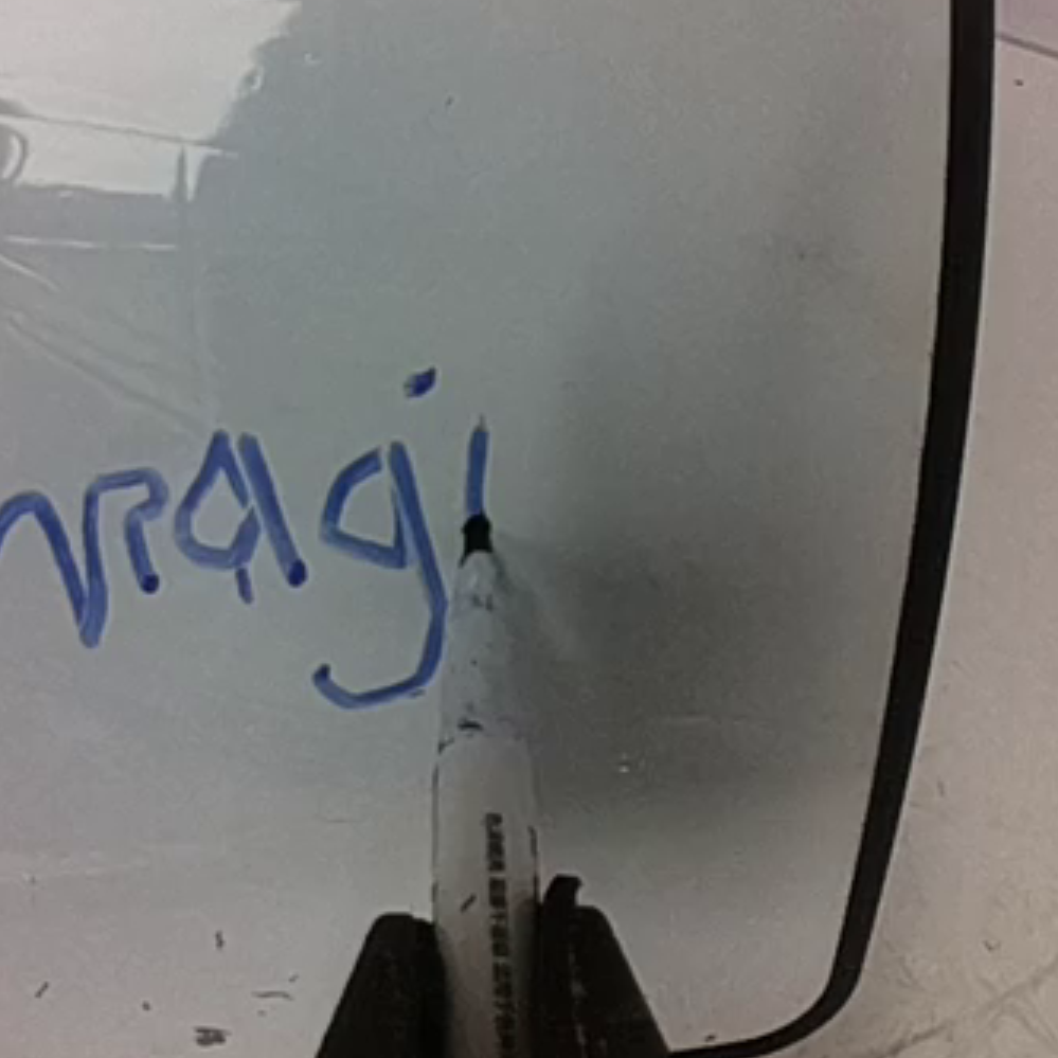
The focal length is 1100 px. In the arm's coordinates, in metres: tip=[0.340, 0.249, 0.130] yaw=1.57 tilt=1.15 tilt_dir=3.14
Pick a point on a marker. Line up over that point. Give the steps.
Marker: pixel (487, 837)
Where the gripper would land: (506, 961)
Offset right in the image ≈ -0.002 m
Offset up in the image ≈ 0.010 m
Image right, in the arm's axes = (cos(yaw), sin(yaw)) = (cos(1.57), sin(1.57)) = (0.001, 1.000)
Image up, in the arm's axes = (-sin(yaw), cos(yaw)) = (-1.000, 0.001)
Move = offset right × image right + offset up × image up = -0.002 × (0.001, 1.000) + 0.010 × (-1.000, 0.001) = (-0.010, -0.002) m
Goal = tip + move = (0.340, 0.249) + (-0.010, -0.002) = (0.330, 0.247) m
Distance to move = √((-0.010)² + (-0.002)²) = 0.010 m
Lined up already (within 0.02 m)? 0.010 < 0.02, so yes
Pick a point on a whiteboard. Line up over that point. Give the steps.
Whiteboard: pixel (49, 249)
Where the gripper would land: (506, 961)
Offset right in the image ≈ -0.050 m
Offset up in the image ≈ 0.067 m
Image right, in the arm's axes = (cos(yaw), sin(yaw)) = (cos(1.57), sin(1.57)) = (0.001, 1.000)
Image up, in the arm's axes = (-sin(yaw), cos(yaw)) = (-1.000, 0.001)
Move = offset right × image right + offset up × image up = -0.050 × (0.001, 1.000) + 0.067 × (-1.000, 0.001) = (-0.067, -0.050) m
Goal = tip + move = (0.340, 0.249) + (-0.067, -0.050) = (0.273, 0.199) m
Distance to move = √((-0.067)² + (-0.050)²) = 0.084 m
Lined up already (within 0.02 m)? 0.084 ≥ 0.02, so no
